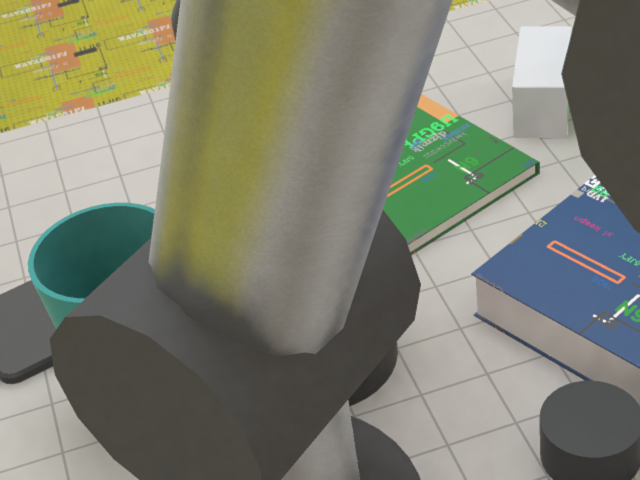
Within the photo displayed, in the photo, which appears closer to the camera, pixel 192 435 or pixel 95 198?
pixel 192 435

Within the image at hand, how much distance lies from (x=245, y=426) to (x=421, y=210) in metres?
0.371

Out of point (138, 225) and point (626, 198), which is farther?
point (138, 225)

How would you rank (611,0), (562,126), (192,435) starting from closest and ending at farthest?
(611,0) < (192,435) < (562,126)

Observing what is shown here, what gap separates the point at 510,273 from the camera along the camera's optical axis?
755 mm

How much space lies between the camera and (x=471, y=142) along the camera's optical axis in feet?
2.921

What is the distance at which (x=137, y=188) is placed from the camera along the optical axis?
0.912m

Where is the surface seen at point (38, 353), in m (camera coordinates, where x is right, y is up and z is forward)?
(-0.166, -0.067, 0.787)

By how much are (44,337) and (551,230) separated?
307 millimetres

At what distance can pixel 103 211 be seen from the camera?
717mm

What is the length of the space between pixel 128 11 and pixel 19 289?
2201mm

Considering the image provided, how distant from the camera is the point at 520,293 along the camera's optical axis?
742 millimetres

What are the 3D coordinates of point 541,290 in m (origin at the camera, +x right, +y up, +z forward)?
(0.123, -0.028, 0.742)

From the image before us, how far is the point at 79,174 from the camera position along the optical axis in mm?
933

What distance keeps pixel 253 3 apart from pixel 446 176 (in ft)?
1.641

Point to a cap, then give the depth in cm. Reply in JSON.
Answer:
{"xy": [590, 432], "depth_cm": 66.7}

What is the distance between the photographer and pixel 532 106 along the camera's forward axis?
88.6 centimetres

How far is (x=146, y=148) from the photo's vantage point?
94.7 cm
